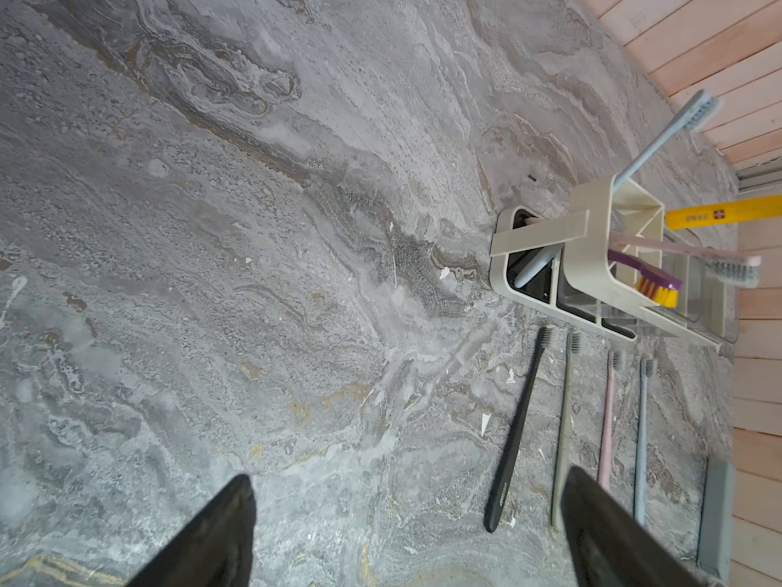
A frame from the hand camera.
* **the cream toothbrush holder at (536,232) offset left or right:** right by 0.106m
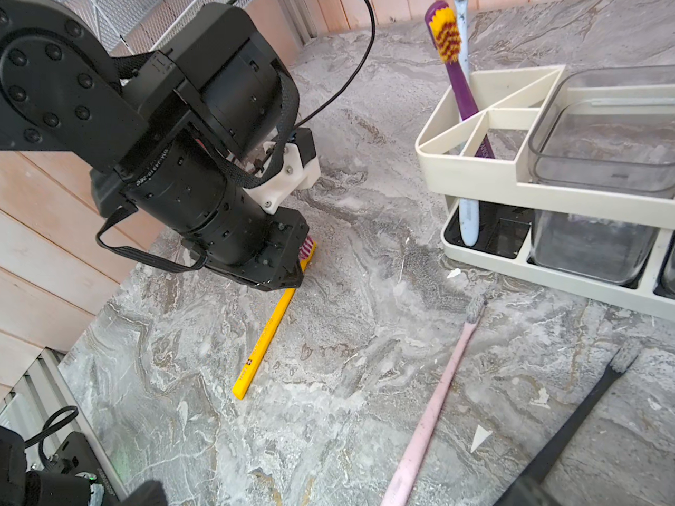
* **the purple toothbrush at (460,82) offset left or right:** right by 0.073m
